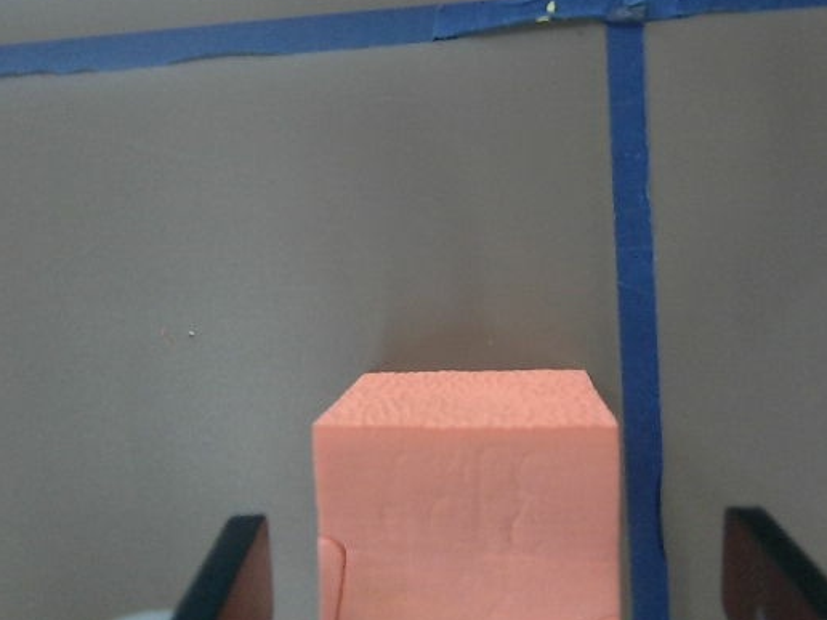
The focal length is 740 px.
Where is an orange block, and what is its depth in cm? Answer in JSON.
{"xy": [470, 486], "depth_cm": 14.1}
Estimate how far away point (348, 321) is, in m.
0.202
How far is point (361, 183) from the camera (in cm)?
20.0
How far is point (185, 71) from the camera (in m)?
0.203
